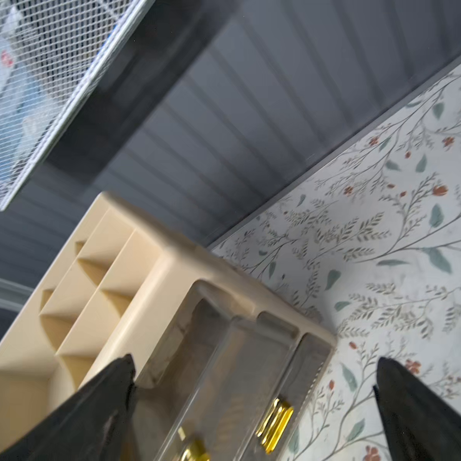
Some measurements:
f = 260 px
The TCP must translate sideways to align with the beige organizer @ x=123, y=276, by 0.12 metres to the left.
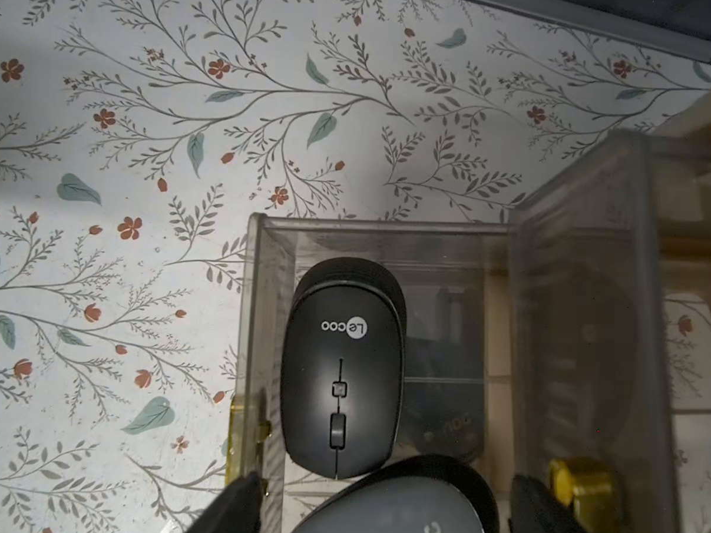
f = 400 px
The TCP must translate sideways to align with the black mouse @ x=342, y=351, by 0.02 metres to the left.
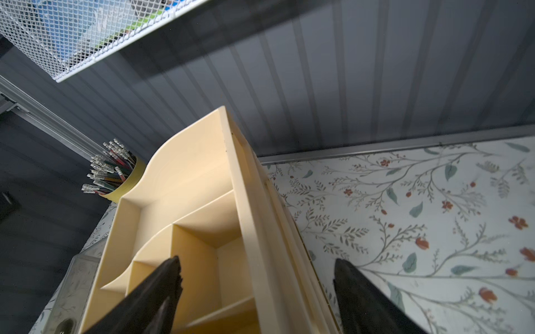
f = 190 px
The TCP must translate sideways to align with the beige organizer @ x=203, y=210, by 0.05 metres to the left.
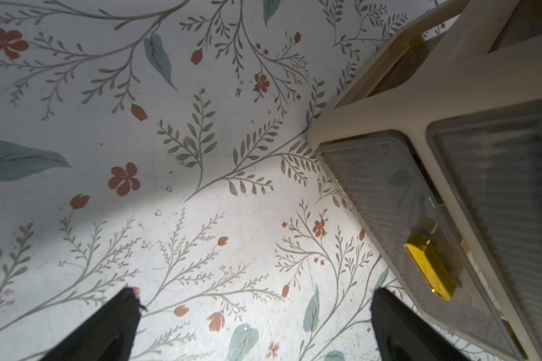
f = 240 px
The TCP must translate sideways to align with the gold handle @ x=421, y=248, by 0.10 metres to the right.
